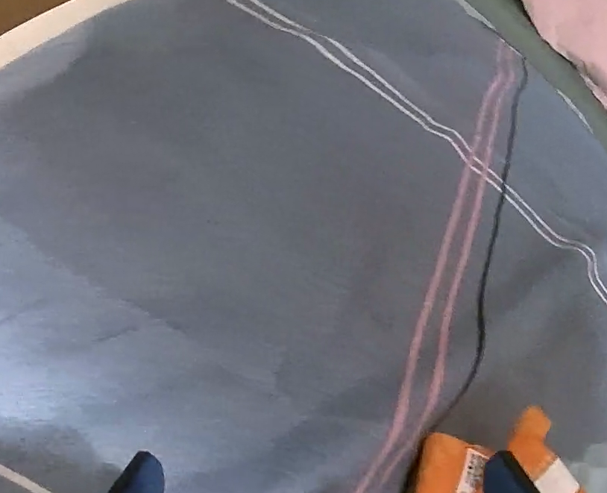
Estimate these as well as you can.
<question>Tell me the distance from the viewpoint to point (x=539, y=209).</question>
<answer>34.3 centimeters, roughly.</answer>
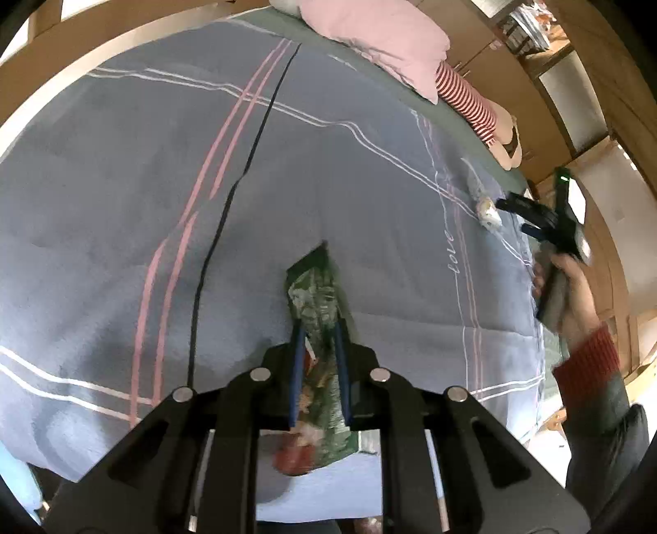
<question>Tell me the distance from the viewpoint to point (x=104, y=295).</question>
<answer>11.2 centimeters, roughly.</answer>
